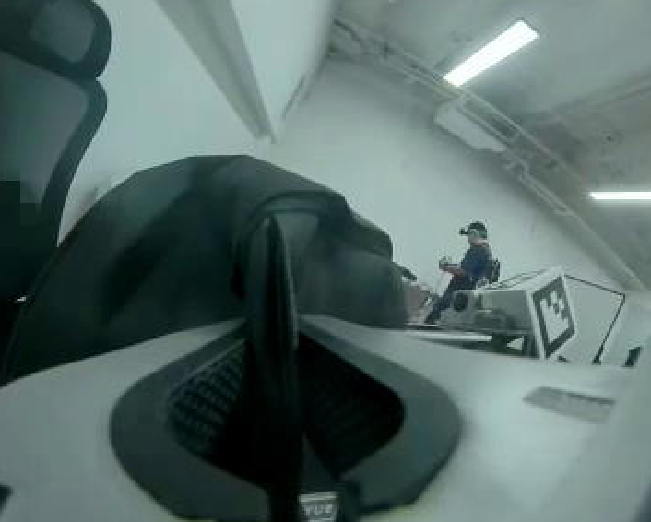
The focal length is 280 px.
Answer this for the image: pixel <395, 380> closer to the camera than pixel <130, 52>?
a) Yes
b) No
a
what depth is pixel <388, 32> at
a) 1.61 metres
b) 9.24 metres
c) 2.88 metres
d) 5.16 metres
c
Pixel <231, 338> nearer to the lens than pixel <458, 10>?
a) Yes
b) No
a
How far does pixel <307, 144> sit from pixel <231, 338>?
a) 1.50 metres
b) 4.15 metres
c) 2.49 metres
b
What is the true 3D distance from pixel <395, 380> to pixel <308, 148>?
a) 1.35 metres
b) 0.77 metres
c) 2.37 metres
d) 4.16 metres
d
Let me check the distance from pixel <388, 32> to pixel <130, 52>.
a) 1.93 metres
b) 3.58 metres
b
